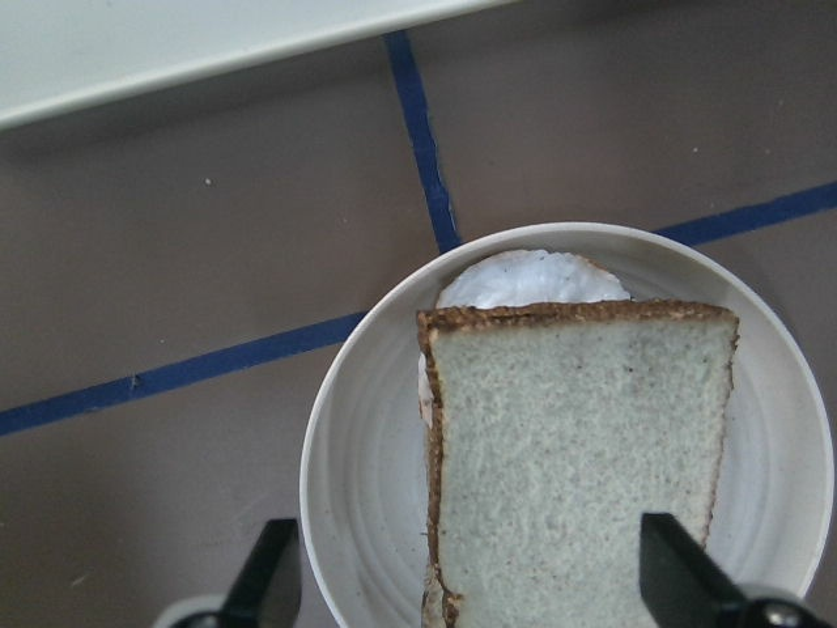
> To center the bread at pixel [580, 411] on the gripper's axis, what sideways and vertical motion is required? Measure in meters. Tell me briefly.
Roughly 0.041 metres right and 0.020 metres up.
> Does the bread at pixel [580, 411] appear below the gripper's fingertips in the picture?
No.
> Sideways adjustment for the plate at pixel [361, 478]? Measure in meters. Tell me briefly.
Probably 0.036 metres left.
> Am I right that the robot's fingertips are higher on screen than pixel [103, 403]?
No.
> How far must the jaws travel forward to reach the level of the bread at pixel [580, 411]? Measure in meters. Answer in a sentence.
The bread at pixel [580, 411] is 0.045 metres ahead.
